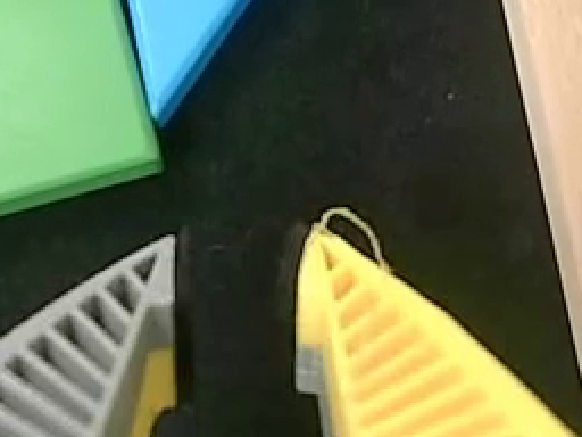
1. How far off is point (508, 114) from whoever took this picture? I need it in inches. Round it. Number only.
6
2. Is point (430, 312) nearer the camera than point (126, 62) is?
Yep.
3. From the camera, how far is point (210, 403)? I need it in inches. Round it. Number only.
6
4. Let me check the distance from point (126, 62) to point (508, 114). I need it in inches. Round it. Number only.
2
5. Camera distance of point (419, 176)? I need it in inches. Round it. Number only.
6
6. is point (378, 151) further away than 5 in from cam
Yep.
7. Where along the depth axis is point (489, 228), counting from the camera? I need it in inches. Round it. Number only.
6
